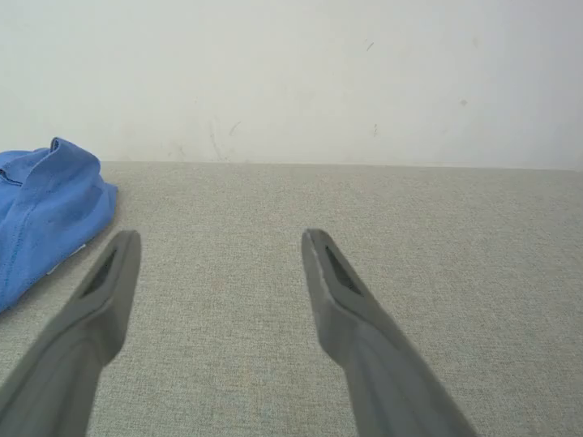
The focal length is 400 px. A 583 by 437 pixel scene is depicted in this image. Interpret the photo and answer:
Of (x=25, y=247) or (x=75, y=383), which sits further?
(x=25, y=247)

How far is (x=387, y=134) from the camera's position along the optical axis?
672 mm

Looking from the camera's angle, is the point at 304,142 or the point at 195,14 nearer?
the point at 195,14

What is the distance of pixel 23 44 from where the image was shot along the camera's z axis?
0.56m

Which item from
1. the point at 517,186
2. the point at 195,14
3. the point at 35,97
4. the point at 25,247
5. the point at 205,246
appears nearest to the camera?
the point at 25,247

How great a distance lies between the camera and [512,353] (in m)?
0.28

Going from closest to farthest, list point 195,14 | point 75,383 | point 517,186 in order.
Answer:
1. point 75,383
2. point 517,186
3. point 195,14

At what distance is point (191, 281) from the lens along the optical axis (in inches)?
12.39

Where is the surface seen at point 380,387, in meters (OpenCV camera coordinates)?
(0.014, 0.026, 0.068)

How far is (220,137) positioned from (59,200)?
0.37 meters

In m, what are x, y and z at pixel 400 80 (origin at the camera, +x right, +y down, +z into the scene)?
(0.163, -0.209, 0.621)

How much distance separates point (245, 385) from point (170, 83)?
0.50 metres

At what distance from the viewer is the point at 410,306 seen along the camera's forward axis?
12.06 inches

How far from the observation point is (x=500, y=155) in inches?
27.51

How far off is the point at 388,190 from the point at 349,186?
0.04 metres

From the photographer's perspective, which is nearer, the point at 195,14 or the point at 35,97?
the point at 195,14

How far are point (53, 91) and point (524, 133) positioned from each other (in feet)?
2.51

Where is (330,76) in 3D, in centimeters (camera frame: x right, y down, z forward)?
(5.9, -21.6, 61.2)

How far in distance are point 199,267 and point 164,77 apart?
399 millimetres

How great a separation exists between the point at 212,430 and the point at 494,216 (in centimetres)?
32.3

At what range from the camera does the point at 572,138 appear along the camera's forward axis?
685 millimetres

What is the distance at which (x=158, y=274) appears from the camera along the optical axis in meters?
0.32

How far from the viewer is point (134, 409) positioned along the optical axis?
0.24 m
